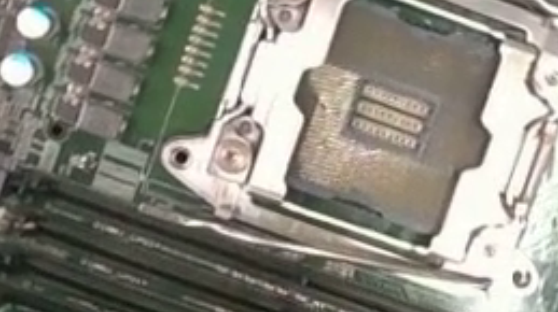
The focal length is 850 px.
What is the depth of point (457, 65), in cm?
22.0
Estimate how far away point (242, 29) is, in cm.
22.1
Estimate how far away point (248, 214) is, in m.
0.222
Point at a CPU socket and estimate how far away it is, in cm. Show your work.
Pixel: (384, 132)
Opposite edges: (238, 56), (545, 169)
Size in the image = √((545 - 238)² + (169 - 56)²) = 327 px
Real size ≈ 8.5 cm
Depth = focal length · real size / size in the image = 850 · 8.5 / 327 = 22.1 cm
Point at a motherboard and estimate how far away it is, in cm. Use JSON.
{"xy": [268, 67], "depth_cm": 21.4}
